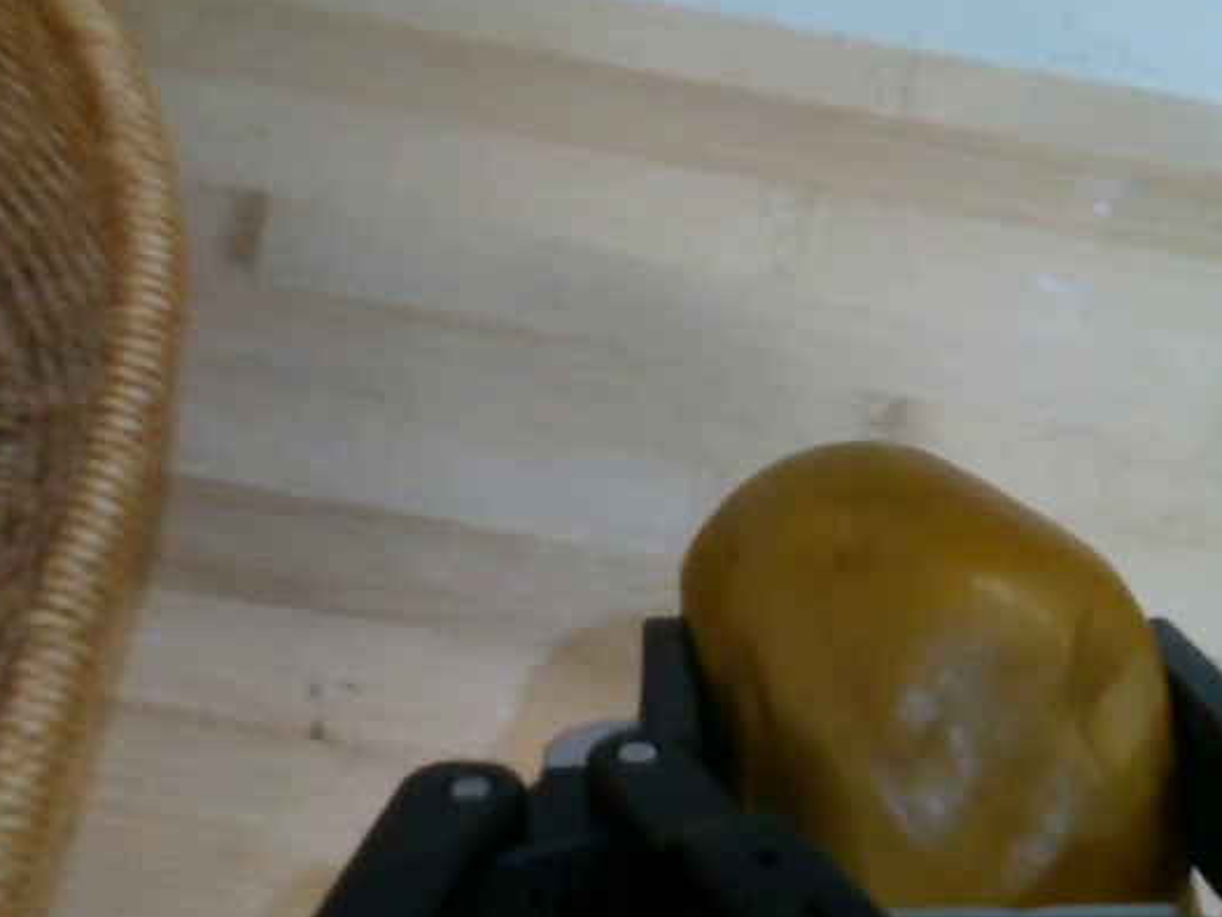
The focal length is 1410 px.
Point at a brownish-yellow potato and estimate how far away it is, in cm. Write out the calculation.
Pixel: (938, 687)
Endpoints: (719, 702), (1157, 656)
Size in the image = √((1157 − 719)² + (702 − 656)²) = 440 px
Real size ≈ 4.9 cm
Depth = focal length × real size / size in the image = 1410 × 4.9 / 440 = 15.7 cm
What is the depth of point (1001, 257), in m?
0.333
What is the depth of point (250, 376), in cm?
30.7
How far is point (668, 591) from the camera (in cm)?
29.8
